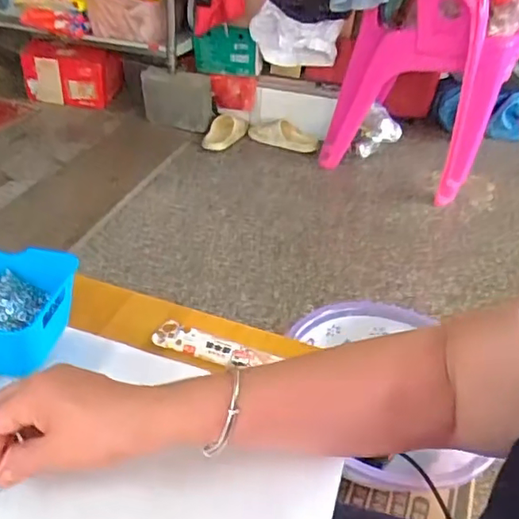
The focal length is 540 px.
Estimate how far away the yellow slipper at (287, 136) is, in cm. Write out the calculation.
Opposite edges: (250, 126), (319, 143)
Actual size across the line of sight ≈ 24.2 cm
Size in the image = √((319 - 250)² + (143 - 126)²) = 71 px
Distance = focal length × actual size / size in the image = 540 × 24.2 / 71 = 184.1 cm
